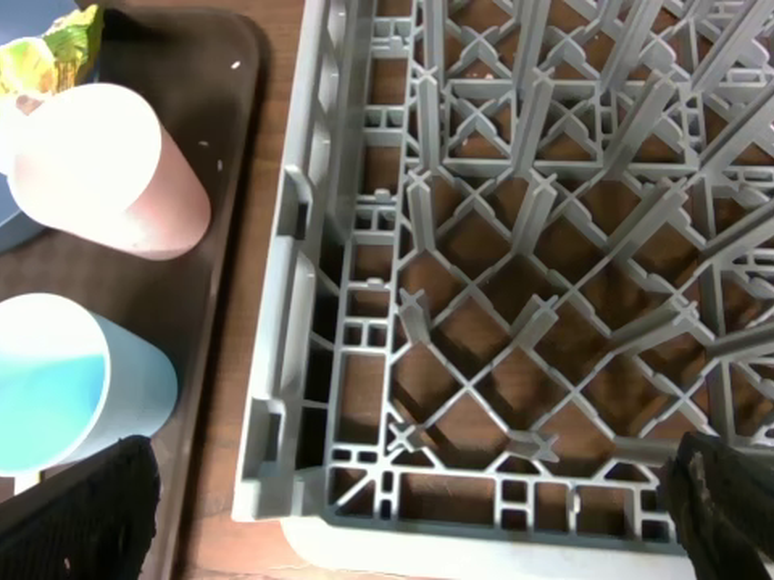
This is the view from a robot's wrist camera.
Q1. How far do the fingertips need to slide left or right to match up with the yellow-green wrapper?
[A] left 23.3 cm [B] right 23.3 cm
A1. [A]

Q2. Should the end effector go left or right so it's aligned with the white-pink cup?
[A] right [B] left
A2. [B]

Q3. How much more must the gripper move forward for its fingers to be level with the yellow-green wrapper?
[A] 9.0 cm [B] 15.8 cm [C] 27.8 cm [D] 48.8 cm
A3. [C]

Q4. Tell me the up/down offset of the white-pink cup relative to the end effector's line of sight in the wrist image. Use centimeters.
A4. up 1.0 cm

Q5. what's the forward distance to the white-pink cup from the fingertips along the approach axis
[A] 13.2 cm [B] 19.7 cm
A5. [B]

